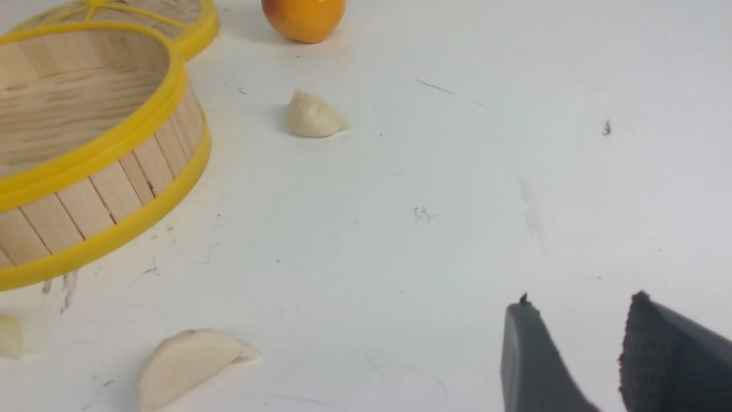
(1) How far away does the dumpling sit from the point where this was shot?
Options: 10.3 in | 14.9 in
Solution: 14.9 in
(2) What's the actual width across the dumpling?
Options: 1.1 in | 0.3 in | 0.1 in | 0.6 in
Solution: 1.1 in
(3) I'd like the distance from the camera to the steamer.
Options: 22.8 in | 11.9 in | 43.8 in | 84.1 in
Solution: 11.9 in
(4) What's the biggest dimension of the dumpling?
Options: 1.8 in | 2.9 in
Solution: 1.8 in
